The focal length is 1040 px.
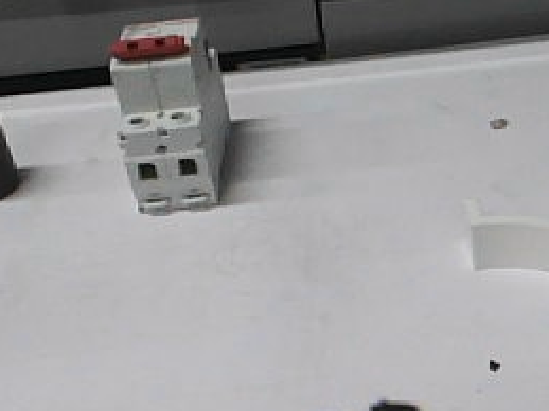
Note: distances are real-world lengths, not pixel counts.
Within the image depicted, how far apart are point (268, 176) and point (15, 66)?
187mm

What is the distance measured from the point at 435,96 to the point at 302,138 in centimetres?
7.3

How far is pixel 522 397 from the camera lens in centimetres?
34.0

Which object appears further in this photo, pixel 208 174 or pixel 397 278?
pixel 208 174

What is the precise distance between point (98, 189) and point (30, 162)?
53 millimetres

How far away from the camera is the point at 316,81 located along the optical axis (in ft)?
1.822

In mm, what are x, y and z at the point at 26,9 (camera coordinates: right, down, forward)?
(-130, -104, 567)

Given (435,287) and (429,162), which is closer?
(435,287)

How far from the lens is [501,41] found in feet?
1.848

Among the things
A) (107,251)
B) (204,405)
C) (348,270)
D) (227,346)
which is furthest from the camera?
(107,251)

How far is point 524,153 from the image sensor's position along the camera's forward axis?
1.522ft

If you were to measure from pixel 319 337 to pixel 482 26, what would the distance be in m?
0.256

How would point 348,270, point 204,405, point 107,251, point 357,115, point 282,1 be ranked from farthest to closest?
point 282,1, point 357,115, point 107,251, point 348,270, point 204,405

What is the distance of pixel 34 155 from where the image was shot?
1.748ft

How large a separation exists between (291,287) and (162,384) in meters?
0.066

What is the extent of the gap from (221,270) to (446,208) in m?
0.098

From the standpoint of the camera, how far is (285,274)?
0.417 metres

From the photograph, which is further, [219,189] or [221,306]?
[219,189]

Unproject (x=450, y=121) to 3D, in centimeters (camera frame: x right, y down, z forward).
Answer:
(8.5, -4.1, 49.9)

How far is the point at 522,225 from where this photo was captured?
0.386 m

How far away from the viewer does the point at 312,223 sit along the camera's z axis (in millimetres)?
444

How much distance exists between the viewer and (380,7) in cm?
56.3

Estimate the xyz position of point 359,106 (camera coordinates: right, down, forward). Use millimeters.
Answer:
(43, -50, 526)
